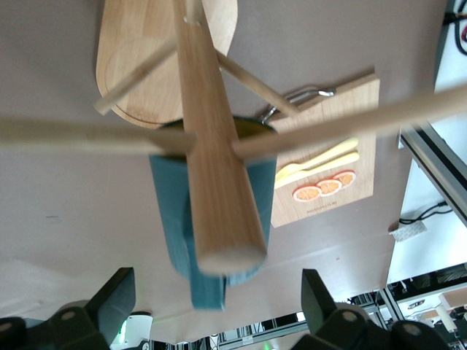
1. Do I correct left or right to get aligned with the cup located at (x=176, y=219)?
left
